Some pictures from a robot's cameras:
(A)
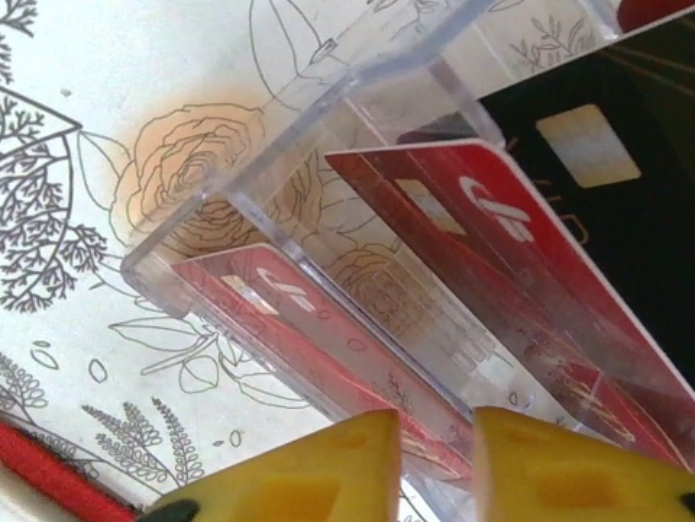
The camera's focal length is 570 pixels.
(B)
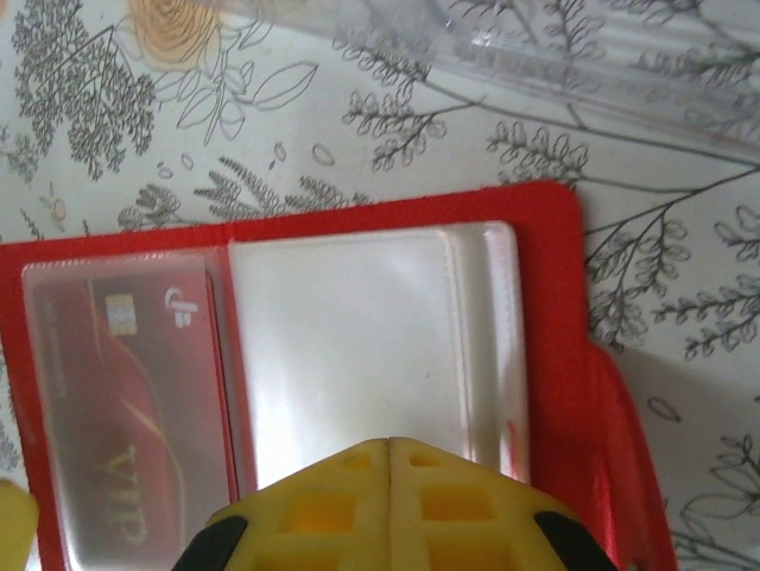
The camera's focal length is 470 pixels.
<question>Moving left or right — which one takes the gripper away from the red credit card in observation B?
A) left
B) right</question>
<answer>B) right</answer>
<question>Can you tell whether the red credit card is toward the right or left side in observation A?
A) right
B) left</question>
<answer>A) right</answer>
